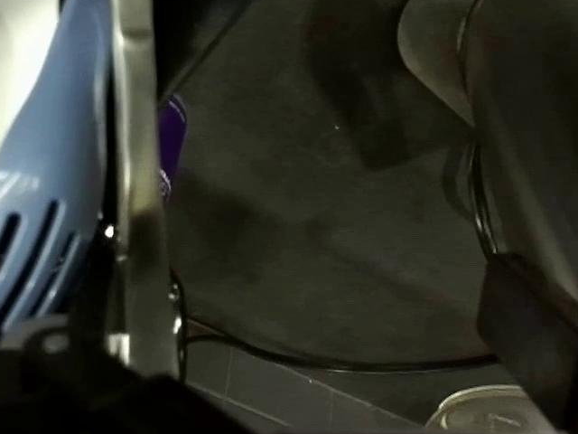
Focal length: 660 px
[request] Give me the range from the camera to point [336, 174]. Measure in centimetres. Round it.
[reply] It's roughly 38 cm from the lens.
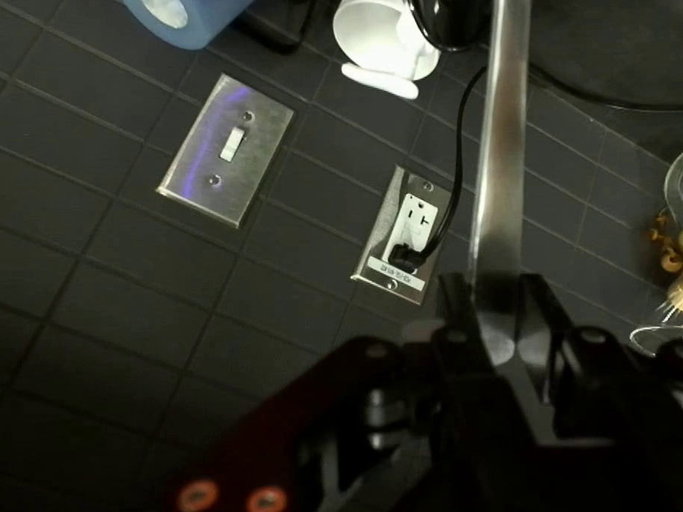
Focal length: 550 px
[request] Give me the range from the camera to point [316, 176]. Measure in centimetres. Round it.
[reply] It's roughly 46 cm from the lens.
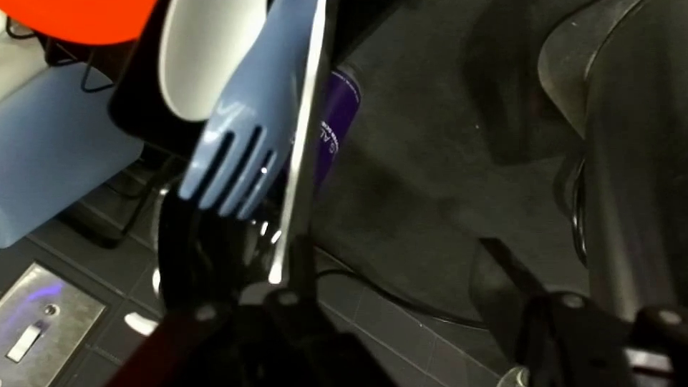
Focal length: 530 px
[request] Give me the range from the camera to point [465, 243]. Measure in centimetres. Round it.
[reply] It's roughly 45 cm from the lens.
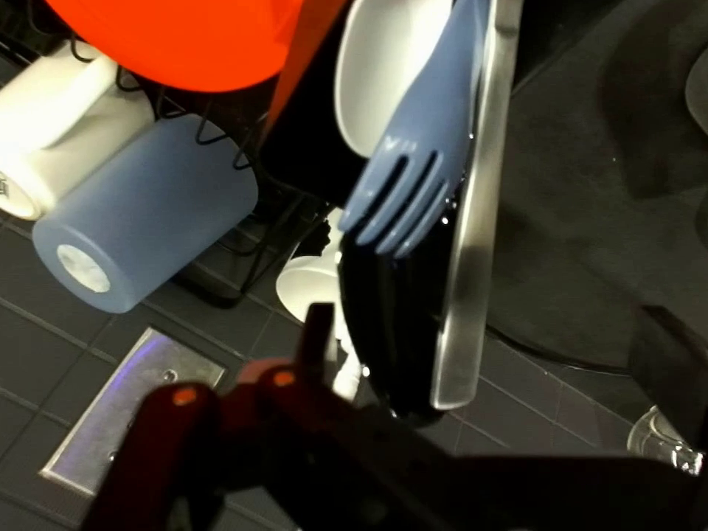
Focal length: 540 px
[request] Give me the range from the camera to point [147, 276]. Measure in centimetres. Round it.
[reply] It's roughly 33 cm from the lens.
